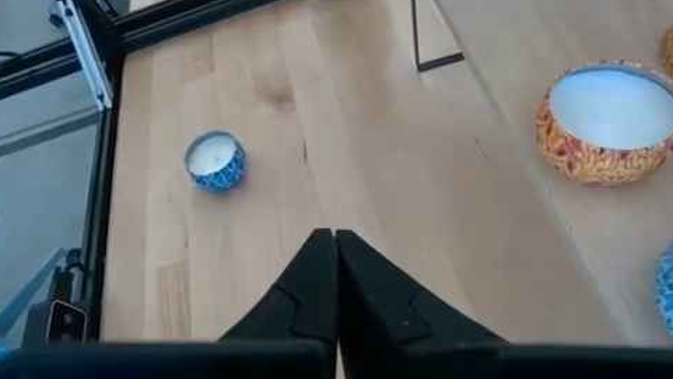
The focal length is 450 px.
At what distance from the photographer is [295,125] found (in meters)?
0.504

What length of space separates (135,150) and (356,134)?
274mm

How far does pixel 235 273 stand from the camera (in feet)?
1.388

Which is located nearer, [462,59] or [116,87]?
[462,59]

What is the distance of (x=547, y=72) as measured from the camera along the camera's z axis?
0.290 meters

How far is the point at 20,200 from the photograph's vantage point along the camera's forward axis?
66.10 inches

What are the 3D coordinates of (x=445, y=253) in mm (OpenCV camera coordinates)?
(91, 54, 395)

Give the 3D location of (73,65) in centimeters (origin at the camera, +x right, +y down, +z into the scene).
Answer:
(-39.6, -18.7, 64.3)

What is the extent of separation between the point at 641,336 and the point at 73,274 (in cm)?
45.4

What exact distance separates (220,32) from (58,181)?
143.3 cm

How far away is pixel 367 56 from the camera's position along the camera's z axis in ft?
1.764

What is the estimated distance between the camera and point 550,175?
0.832 ft

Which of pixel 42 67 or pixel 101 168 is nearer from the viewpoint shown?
pixel 101 168

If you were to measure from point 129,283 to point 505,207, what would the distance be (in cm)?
36.2

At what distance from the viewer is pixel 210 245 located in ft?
1.457

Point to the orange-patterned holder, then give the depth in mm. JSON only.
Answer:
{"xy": [610, 122], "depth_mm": 230}

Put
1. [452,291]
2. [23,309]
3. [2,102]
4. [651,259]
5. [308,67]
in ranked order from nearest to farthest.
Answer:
[651,259] < [452,291] < [308,67] < [23,309] < [2,102]

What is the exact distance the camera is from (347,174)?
1.498 feet
